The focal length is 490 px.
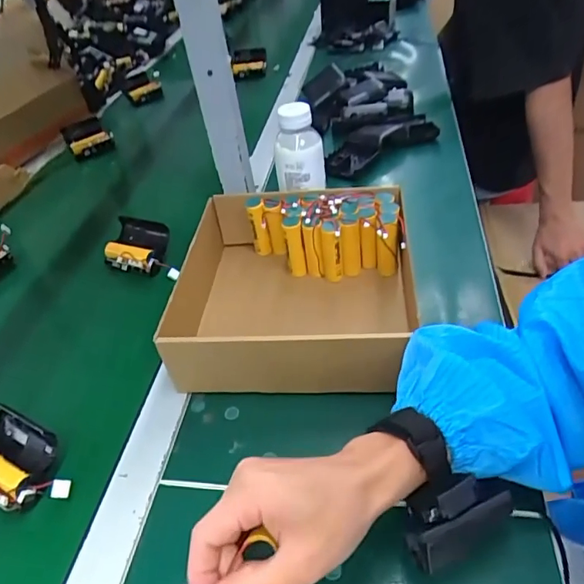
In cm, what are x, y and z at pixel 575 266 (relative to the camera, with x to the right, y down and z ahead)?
(21.6, -1.9, 37.1)

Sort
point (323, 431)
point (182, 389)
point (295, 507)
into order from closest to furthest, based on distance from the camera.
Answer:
1. point (295, 507)
2. point (323, 431)
3. point (182, 389)

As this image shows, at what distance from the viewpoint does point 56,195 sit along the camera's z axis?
3.057 ft

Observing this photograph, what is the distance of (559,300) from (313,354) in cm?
19.2

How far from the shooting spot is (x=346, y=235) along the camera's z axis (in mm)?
514

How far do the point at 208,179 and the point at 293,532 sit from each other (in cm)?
93.3

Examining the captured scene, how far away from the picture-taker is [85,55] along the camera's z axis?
1.197m

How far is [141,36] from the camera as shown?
58.03 inches

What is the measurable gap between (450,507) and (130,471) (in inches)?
10.33

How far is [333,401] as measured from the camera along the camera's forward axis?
0.439 m

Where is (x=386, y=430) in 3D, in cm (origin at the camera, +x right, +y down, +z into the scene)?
(6.3, 9.2, 32.3)

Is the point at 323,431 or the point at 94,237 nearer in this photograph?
the point at 323,431

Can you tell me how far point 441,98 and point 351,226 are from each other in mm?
549

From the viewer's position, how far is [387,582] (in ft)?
1.088

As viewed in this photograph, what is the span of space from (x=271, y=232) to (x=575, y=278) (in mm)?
322

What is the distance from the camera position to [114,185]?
1034 mm

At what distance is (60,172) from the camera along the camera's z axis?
91.8 centimetres

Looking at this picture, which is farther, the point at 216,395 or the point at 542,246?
the point at 542,246

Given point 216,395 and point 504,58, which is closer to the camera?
point 216,395

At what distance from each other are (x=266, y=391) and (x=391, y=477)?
0.180m

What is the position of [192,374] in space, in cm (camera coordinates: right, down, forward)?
(-9.0, 7.4, 44.0)

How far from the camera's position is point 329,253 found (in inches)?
21.06

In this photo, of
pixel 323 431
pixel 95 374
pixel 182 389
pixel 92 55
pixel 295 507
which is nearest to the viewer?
pixel 295 507
